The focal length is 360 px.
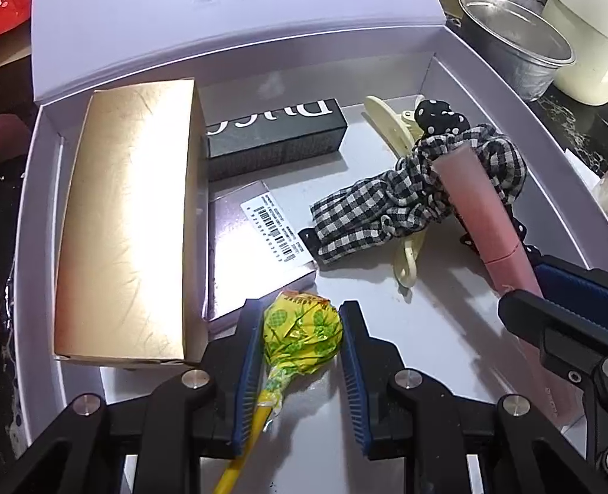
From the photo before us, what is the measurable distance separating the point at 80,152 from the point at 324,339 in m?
0.104

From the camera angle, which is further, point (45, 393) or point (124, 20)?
point (124, 20)

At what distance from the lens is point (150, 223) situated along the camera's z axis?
0.334 ft

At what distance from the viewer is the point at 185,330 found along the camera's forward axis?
0.095 meters

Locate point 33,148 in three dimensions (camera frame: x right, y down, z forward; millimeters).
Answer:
(-114, -39, 117)

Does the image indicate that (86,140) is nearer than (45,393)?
No

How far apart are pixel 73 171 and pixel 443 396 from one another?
0.130m

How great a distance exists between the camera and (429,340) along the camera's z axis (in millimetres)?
147

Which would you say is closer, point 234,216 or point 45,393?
point 45,393

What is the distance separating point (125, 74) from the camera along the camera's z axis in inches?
5.34

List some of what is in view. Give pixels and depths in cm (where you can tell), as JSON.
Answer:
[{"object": "black carton", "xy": [275, 138], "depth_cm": 15.8}, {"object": "gold carton", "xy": [128, 223], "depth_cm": 10.1}, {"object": "lilac barcode carton", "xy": [252, 242], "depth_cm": 14.5}, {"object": "lilac gift box", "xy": [487, 93], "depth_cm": 16.0}, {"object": "black-and-white gingham hair tie", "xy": [393, 200]}, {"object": "cream hair clip", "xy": [385, 117], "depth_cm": 18.5}]

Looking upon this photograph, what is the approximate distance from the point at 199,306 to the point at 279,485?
0.078 metres

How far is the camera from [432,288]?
0.515ft

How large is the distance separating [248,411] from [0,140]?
22.3 centimetres

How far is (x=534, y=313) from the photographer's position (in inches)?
3.96

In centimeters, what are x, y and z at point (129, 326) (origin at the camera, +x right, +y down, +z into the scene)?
(-4.8, 2.3, 9.1)

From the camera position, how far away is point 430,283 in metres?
0.158

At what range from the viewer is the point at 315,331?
107mm
